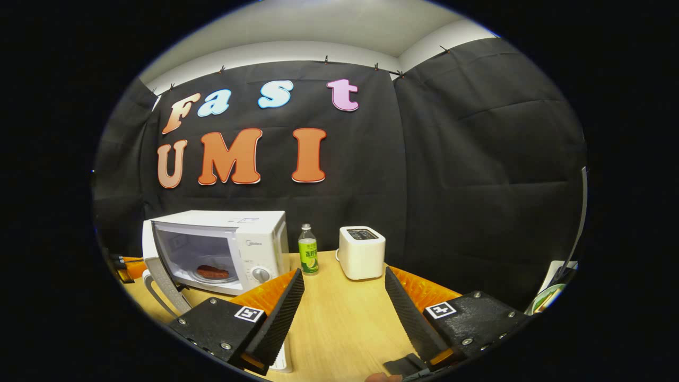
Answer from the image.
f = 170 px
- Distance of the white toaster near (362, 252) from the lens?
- 464 millimetres.
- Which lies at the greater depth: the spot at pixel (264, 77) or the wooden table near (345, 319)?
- The spot at pixel (264, 77).
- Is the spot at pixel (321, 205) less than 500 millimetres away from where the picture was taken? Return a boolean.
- False
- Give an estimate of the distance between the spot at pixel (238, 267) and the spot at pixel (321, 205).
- 532 millimetres.
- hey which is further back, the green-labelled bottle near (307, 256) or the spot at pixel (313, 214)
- The spot at pixel (313, 214).
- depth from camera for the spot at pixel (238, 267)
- 312 millimetres.
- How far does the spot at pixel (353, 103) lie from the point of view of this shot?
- 853 millimetres.
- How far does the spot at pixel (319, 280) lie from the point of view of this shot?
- 486 millimetres.
